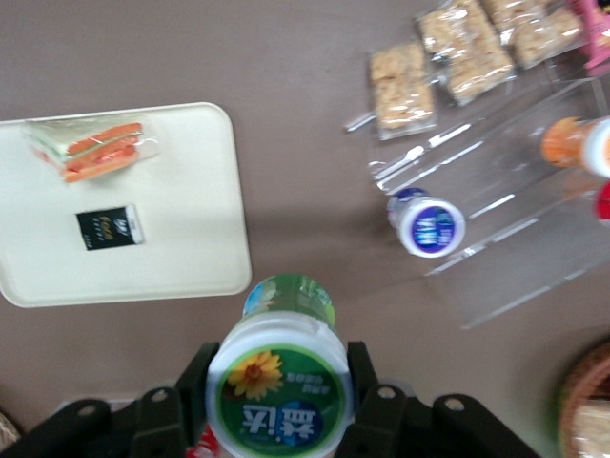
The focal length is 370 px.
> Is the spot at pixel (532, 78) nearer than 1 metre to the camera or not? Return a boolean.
true
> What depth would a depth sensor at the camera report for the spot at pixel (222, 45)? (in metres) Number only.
0.458
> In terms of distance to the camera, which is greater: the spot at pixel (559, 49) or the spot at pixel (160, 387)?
spot at pixel (559, 49)
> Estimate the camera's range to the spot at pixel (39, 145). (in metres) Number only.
0.439
